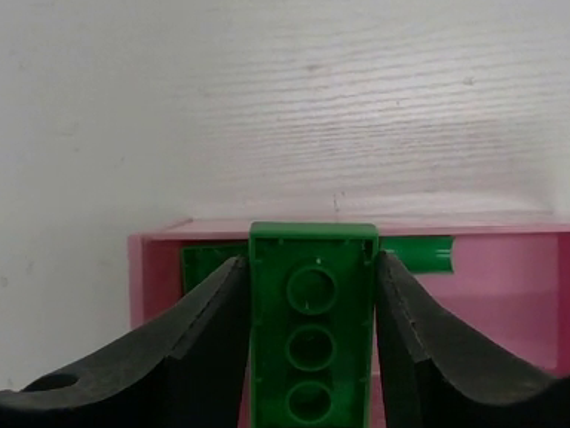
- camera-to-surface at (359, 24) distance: 0.25 metres.
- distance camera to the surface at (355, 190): 0.25 metres.
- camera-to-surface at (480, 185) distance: 0.25 metres.
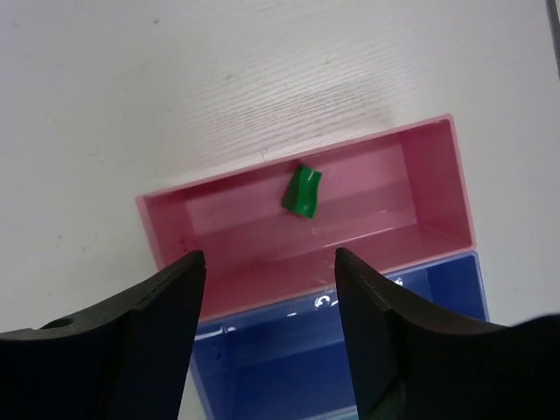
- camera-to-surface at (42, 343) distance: 0.05 metres.
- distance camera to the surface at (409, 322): 0.07 metres.
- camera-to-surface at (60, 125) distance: 0.24 metres.
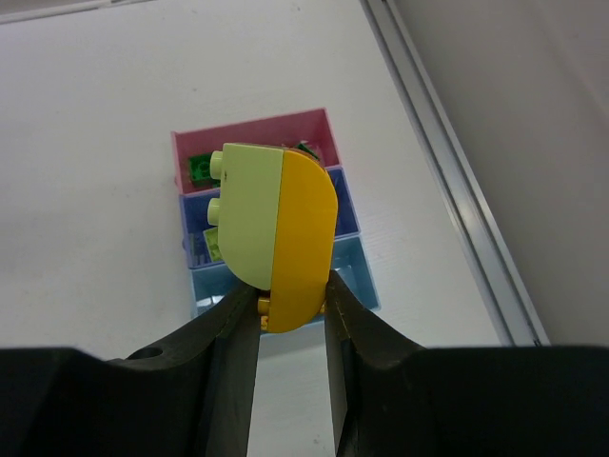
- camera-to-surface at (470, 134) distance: 0.50 metres.
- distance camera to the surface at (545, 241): 0.42 metres.
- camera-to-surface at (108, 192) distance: 0.44 metres.
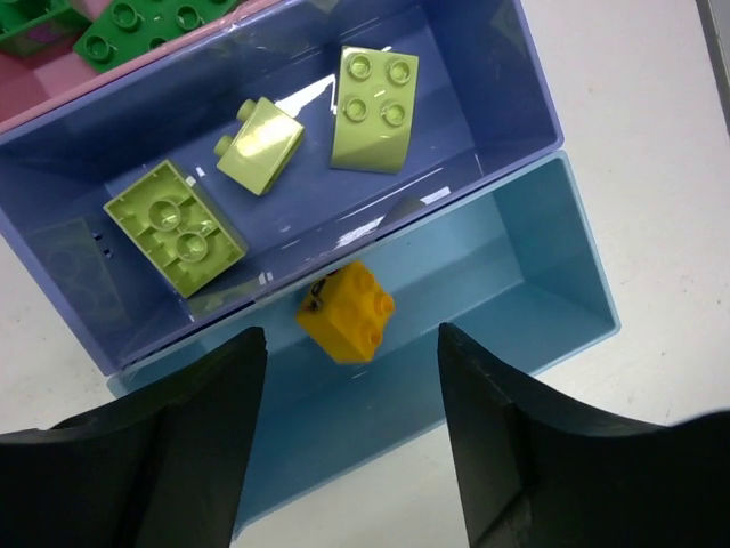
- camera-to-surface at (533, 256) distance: 0.21 metres.
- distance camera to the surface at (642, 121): 0.23 metres.
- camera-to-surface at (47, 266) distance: 0.13 metres.
